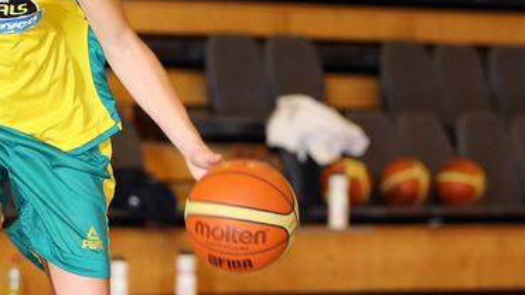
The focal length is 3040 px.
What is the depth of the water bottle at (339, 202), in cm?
1527.3
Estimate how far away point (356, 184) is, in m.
16.000
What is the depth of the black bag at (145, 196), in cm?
1446.1
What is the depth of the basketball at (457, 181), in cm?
1665.6
